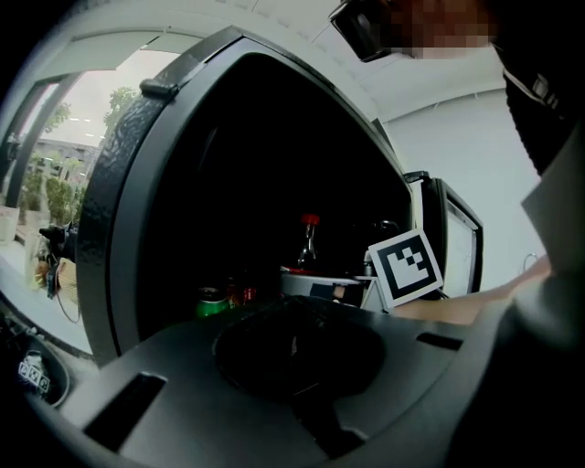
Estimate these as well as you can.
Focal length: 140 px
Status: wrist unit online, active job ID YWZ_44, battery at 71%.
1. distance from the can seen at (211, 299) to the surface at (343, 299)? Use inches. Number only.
6.7
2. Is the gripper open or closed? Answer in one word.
Unclear
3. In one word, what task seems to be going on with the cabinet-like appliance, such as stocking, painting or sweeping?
Stocking
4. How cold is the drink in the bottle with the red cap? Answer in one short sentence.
I can't tell its temperature from the photo.
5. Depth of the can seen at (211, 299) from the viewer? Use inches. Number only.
6.4
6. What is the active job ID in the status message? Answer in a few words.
YWZ_44
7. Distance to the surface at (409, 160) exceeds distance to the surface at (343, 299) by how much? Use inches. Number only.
39.7
